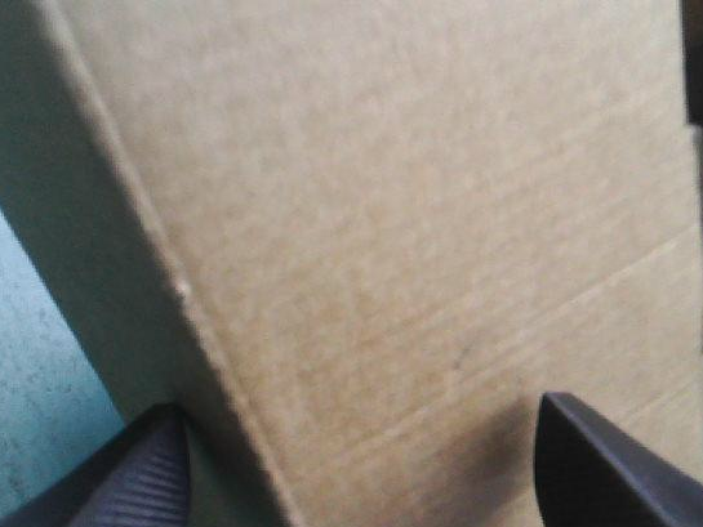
In the gripper frame, how far must I translate up or down so I'm aligned with the brown box located at (x=400, y=232)? Report lengths in m.
Answer:
up by 0.043 meters
I need to line up with the brown box located at (x=400, y=232). How far sideways? Report lengths in m.
Answer:
right by 0.005 meters
Need depth of the brown box located at (x=400, y=232) from the camera. Report lengths in m.
Answer:
0.101 meters
